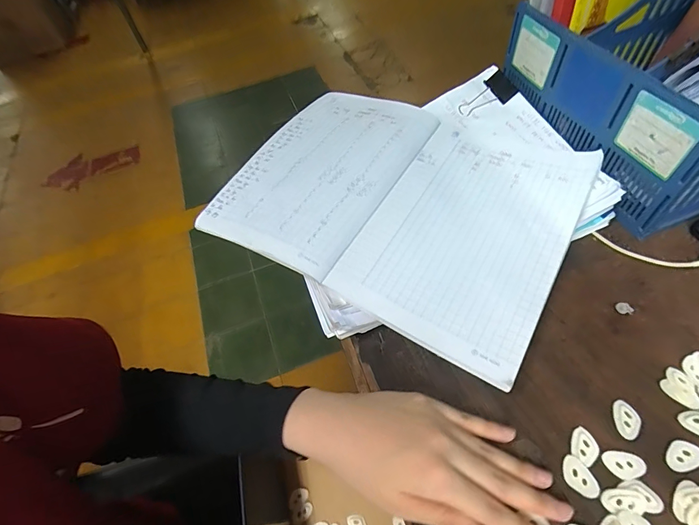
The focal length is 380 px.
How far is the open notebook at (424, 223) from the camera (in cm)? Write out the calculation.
Opposite edges: (213, 197), (538, 325)
Actual span: about 35.7 cm
Span in the image = sqrt((538 - 213)^2 + (325 - 197)^2) = 349 px
Depth = focal length * actual span / span in the image = 380 * 35.7 / 349 = 38.9 cm
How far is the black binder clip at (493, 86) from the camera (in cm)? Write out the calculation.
Opposite edges: (462, 114), (506, 77)
Actual span: about 6.9 cm
Span in the image = sqrt((506 - 462)^2 + (114 - 77)^2) = 57 px
Depth = focal length * actual span / span in the image = 380 * 6.9 / 57 = 46.0 cm
